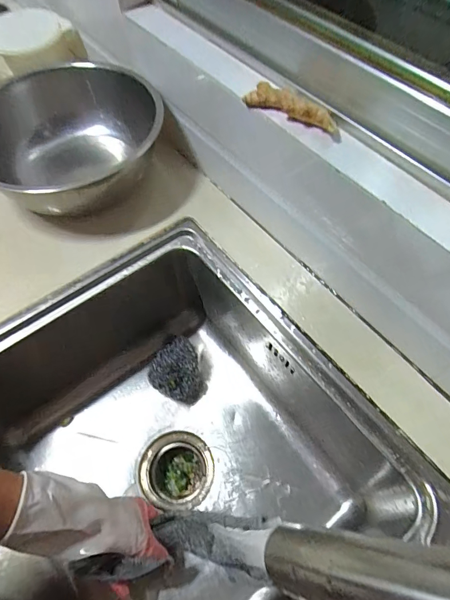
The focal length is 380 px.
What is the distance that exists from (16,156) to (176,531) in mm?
590

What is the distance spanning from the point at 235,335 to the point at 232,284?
0.188 meters

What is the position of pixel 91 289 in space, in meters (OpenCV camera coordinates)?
(-0.177, -0.013, 0.509)

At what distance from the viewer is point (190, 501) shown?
0.565m

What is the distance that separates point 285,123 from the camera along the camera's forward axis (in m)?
0.409

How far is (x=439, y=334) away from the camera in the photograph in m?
0.393

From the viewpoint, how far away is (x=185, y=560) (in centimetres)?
51.8

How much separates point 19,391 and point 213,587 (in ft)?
1.222

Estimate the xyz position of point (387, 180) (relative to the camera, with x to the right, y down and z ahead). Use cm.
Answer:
(15.3, -11.2, 36.1)

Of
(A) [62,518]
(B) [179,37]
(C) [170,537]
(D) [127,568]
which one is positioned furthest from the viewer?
(B) [179,37]

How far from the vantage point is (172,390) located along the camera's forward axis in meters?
0.588

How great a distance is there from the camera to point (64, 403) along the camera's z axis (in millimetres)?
603

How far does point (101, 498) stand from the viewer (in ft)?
1.405

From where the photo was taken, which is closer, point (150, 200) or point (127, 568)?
point (127, 568)

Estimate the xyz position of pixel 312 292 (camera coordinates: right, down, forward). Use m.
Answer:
(0.115, -0.009, 0.502)

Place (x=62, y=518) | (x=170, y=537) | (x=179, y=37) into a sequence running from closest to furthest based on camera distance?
(x=62, y=518) → (x=170, y=537) → (x=179, y=37)

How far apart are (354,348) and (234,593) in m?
0.349

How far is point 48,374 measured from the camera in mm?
583

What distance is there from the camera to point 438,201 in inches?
13.75

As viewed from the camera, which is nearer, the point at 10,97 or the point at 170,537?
the point at 170,537

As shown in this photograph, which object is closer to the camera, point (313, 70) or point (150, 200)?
point (313, 70)

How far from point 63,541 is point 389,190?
481 millimetres

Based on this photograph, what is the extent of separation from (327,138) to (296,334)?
8.72 inches
